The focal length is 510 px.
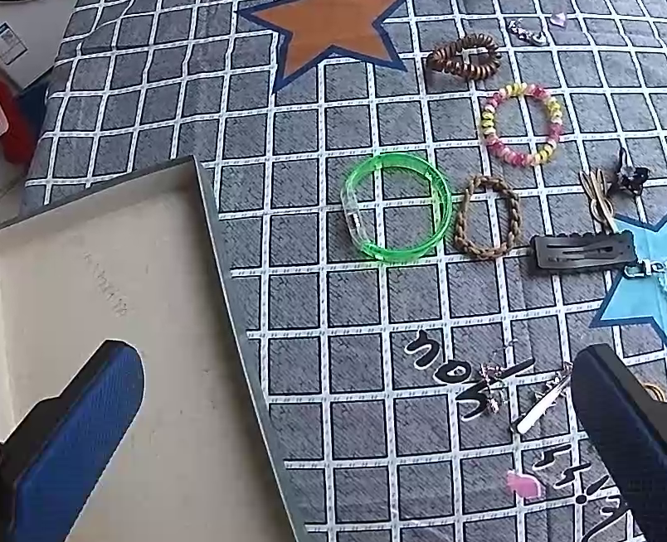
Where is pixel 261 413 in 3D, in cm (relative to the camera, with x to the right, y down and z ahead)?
(-4.3, 8.6, 29.7)

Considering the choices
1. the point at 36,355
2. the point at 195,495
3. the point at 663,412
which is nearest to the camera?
the point at 663,412

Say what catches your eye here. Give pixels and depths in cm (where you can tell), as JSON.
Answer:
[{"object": "green bangle", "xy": [396, 206]}, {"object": "white tray", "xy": [84, 296], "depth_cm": 35.2}]

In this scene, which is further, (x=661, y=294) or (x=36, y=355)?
(x=36, y=355)

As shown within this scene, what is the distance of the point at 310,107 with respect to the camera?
0.381m

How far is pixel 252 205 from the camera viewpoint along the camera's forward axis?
0.363 metres

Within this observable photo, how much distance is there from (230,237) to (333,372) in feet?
0.391

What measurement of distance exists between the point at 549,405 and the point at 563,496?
64mm

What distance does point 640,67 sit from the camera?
0.361 meters

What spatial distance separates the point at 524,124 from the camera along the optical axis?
35.9cm

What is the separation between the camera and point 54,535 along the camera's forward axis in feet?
0.248

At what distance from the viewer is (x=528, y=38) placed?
0.377 metres

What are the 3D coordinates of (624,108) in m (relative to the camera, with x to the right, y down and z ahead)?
(0.239, -0.127, 0.355)

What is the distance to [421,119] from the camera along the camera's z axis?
0.368m

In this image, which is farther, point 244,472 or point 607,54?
point 607,54

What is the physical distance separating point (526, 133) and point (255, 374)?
0.852ft

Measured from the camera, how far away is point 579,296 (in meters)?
0.321

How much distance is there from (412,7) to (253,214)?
23.0 centimetres
